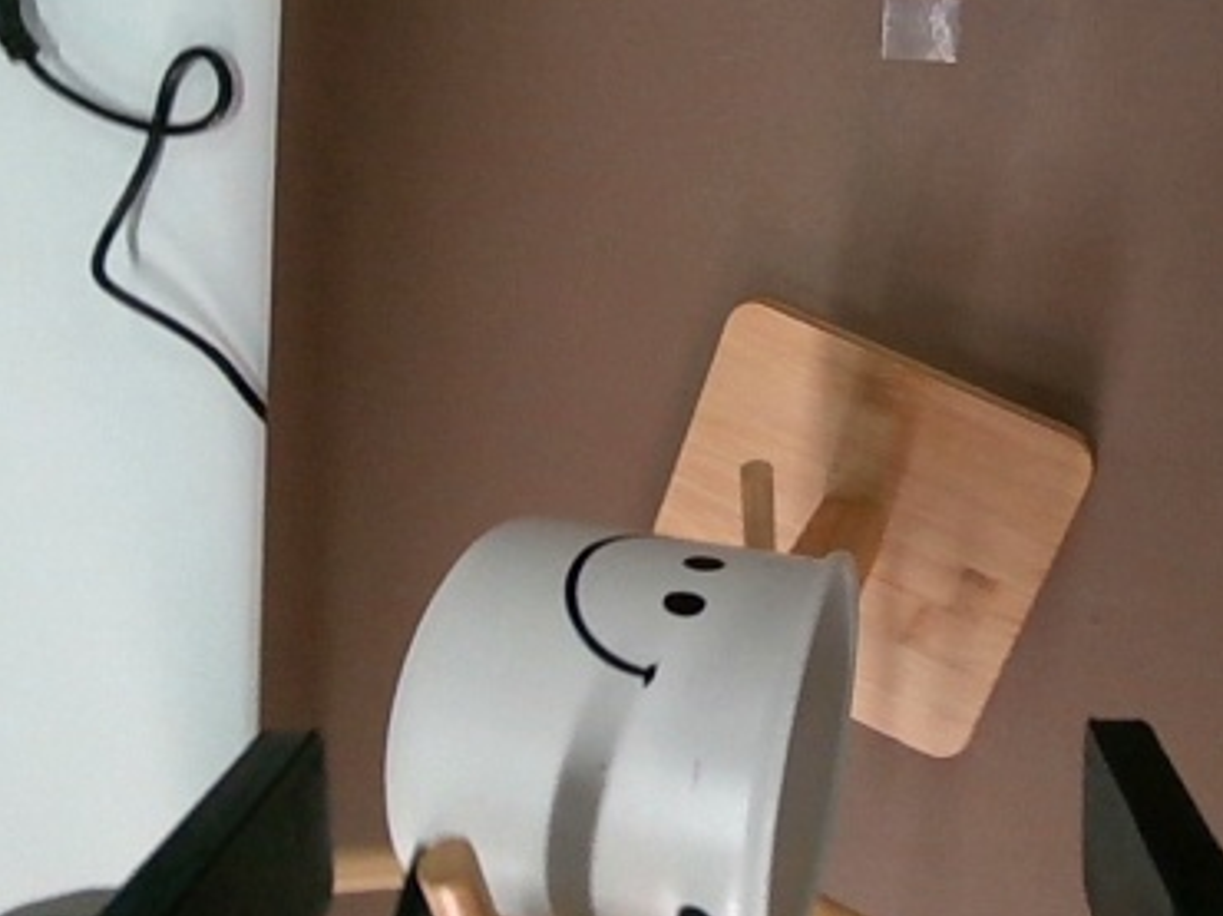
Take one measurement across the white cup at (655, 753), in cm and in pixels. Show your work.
Real size: about 9.6 cm
Endpoints: (391, 716), (833, 778)
Size in the image = sqrt((833 - 391)^2 + (778 - 716)^2) = 446 px
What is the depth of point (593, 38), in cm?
52.3
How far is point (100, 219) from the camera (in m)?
0.609
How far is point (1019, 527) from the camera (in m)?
0.517
